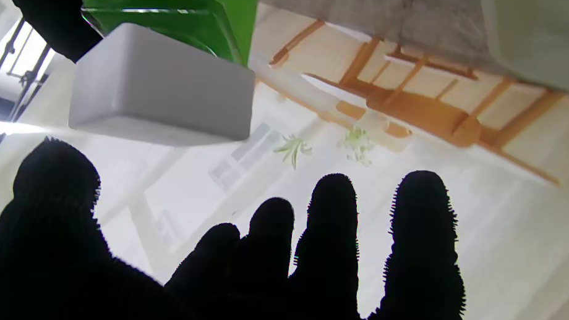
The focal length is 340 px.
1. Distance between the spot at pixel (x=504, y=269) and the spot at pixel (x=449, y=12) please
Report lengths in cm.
29.7 cm
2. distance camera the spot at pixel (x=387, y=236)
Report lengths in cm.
44.9 cm
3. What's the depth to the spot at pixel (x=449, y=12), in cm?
43.3 cm
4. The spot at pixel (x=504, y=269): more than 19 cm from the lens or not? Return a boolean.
true
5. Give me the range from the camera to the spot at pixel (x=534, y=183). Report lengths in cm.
41.8 cm
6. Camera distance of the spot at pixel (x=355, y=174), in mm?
513 mm
